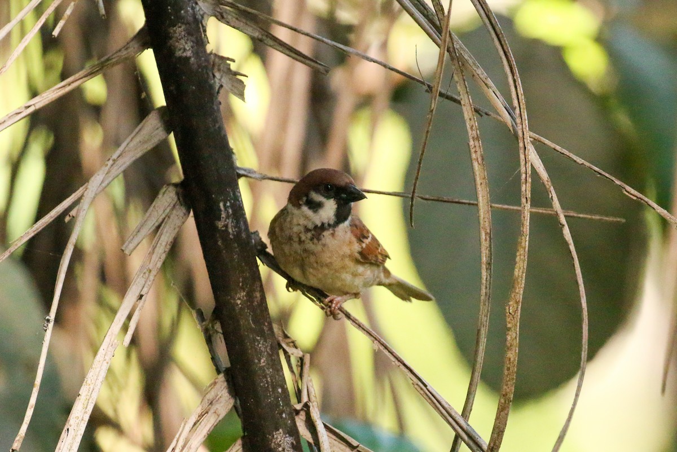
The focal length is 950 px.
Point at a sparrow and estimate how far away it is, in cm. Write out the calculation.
Position in the image: (332, 242)
Edge pixels: (290, 192), (405, 301)
Span in pixels = √((405 − 290)² + (301 − 192)²) = 158 px
Real span ≈ 7.2 cm
Depth = focal length × real span ÷ span in pixels = 950 × 7.2 ÷ 158 = 43.3 cm
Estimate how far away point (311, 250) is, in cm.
42.7
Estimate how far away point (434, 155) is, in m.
0.497
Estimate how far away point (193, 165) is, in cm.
27.0
